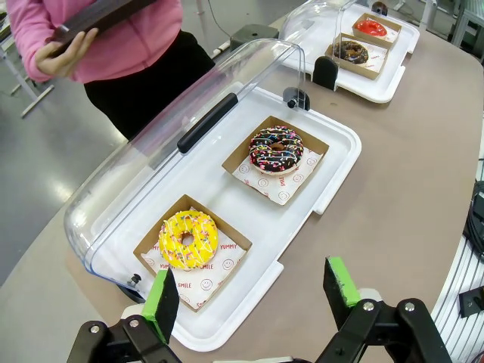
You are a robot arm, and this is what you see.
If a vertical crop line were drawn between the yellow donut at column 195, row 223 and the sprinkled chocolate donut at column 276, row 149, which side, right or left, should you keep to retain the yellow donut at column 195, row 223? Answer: left
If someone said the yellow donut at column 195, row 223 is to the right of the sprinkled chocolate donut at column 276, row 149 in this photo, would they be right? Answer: no
